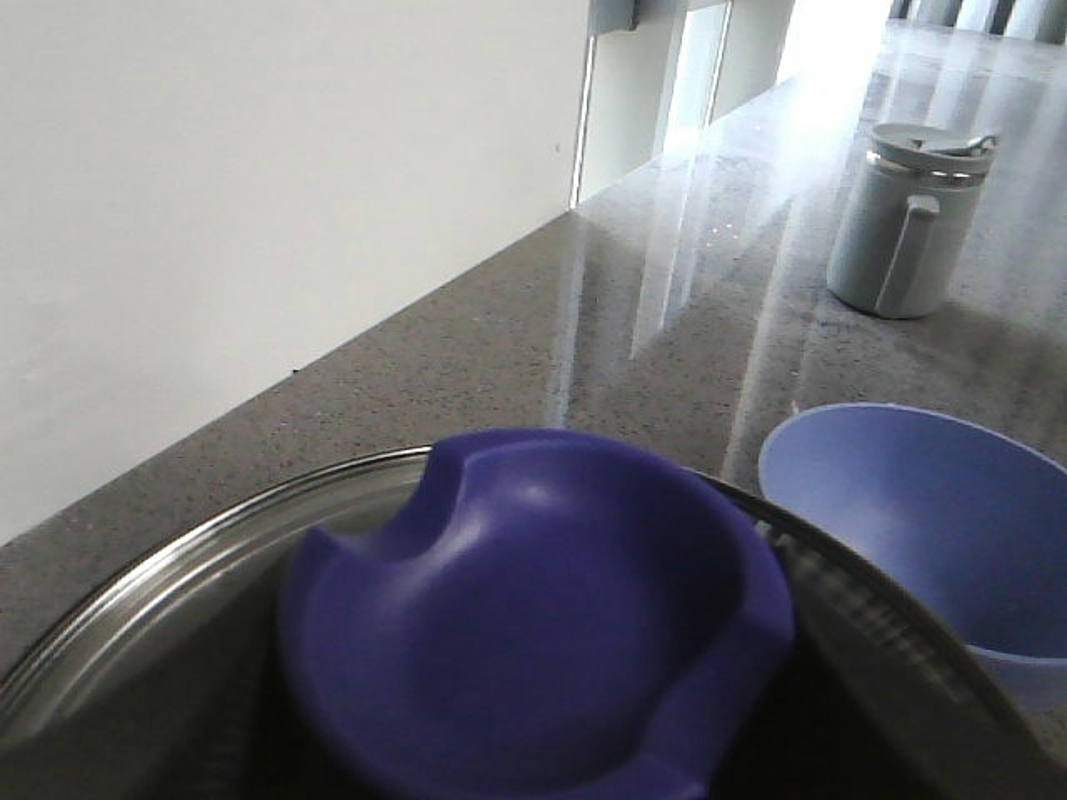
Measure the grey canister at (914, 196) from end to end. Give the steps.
Real size ~ 14.4 cm
Edges: (875, 312), (938, 128)
Size in the image = sqrt((938 - 875)**2 + (312 - 128)**2) = 194 px
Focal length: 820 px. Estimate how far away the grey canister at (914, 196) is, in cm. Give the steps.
Distance = focal length * real size / size in the image = 820 * 14.4 / 194 = 60.9 cm
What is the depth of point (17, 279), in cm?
32.4
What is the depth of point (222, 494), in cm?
40.0
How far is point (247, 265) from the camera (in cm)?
42.8
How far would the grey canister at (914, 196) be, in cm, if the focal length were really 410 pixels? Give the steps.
Distance = focal length * real size / size in the image = 410 * 14.4 / 194 = 30.4 cm
